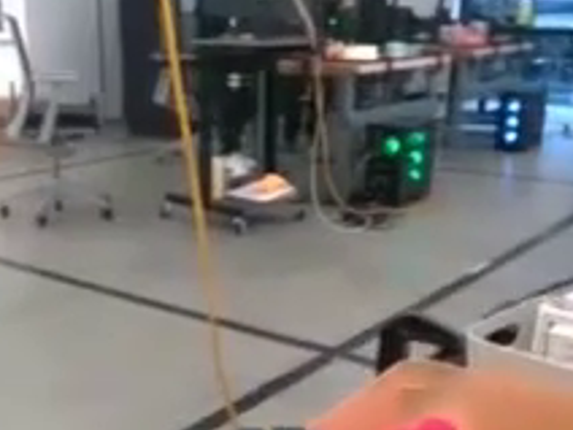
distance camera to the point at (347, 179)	5.23 meters.
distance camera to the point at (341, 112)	5.24 meters.
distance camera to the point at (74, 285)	3.69 meters.
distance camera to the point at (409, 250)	4.35 meters.
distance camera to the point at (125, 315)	3.34 meters.
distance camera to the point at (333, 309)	3.49 meters.
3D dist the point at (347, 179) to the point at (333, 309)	1.83 meters.
